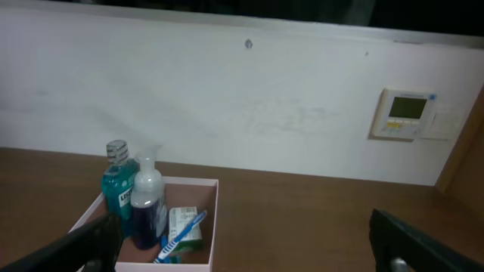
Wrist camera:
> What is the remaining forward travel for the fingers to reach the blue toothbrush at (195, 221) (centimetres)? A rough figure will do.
26 cm
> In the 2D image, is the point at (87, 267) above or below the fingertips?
Below
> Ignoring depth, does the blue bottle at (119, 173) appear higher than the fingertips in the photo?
Yes
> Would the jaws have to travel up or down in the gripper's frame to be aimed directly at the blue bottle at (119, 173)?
Down
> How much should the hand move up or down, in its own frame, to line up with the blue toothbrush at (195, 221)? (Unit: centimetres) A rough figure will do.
Down 25 cm
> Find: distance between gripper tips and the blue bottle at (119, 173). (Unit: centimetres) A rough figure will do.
35 cm
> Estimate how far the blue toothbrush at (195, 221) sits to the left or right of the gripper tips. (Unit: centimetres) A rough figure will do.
Left 8 cm
